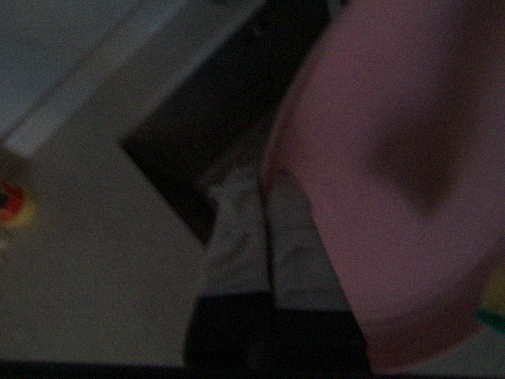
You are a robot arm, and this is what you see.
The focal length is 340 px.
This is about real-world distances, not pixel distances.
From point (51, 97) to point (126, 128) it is 11.7 cm.
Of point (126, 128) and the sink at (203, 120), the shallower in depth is point (126, 128).
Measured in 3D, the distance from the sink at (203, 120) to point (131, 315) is 33.0 cm.
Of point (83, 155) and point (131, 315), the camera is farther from point (83, 155).
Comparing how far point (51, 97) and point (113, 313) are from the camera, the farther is point (51, 97).
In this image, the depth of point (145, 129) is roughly 50.7 cm.
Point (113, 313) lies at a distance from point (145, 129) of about 26.4 cm.
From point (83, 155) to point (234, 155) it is 27.7 cm.
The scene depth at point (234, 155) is 66.1 cm.
